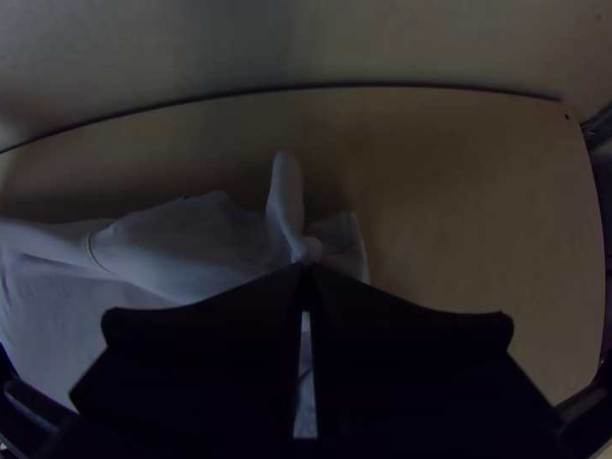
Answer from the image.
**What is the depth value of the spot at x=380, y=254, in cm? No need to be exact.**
22

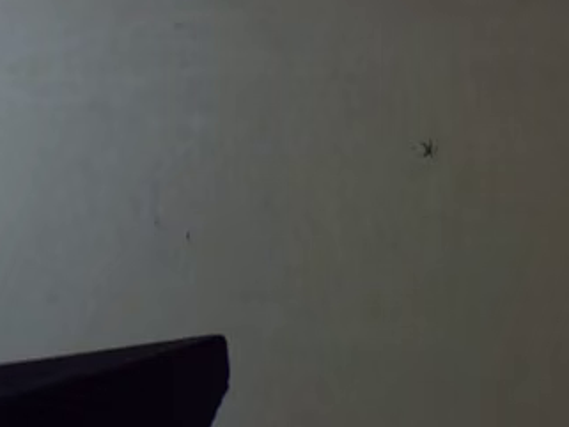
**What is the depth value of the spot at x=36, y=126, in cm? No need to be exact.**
86

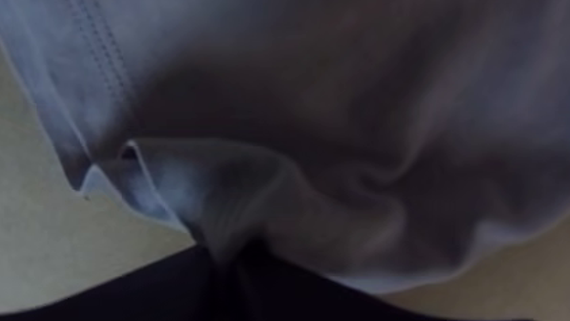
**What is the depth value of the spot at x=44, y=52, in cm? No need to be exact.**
10

